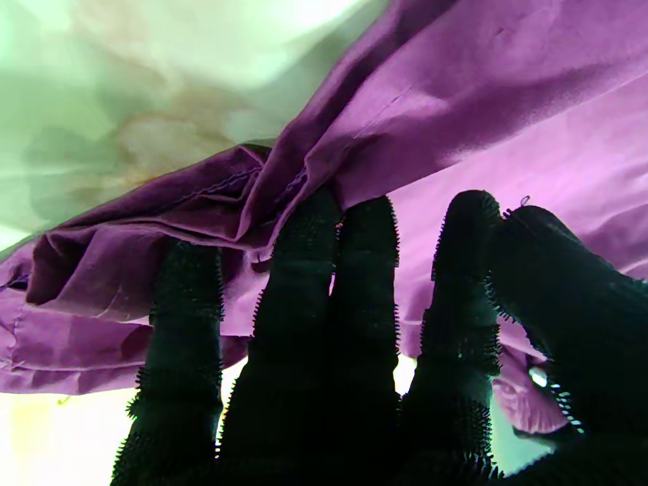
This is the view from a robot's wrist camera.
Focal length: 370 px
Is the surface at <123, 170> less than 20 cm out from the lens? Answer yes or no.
Yes.
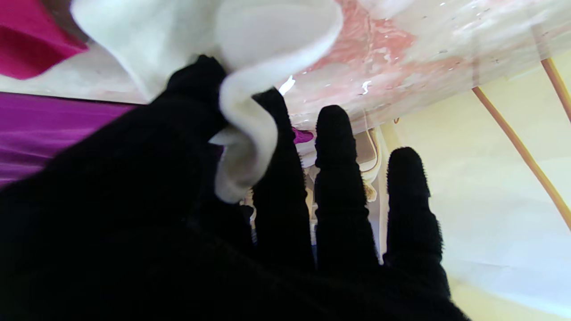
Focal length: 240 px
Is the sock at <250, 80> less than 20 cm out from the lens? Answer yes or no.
Yes.
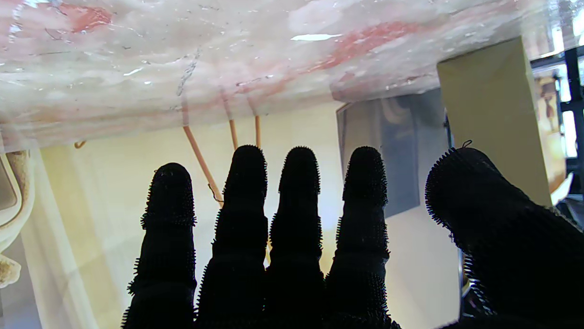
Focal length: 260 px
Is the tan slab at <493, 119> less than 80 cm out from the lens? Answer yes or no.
Yes.
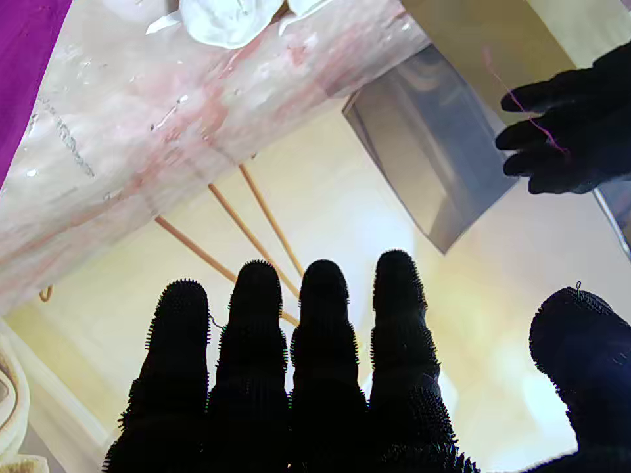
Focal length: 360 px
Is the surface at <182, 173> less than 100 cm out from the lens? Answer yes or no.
Yes.
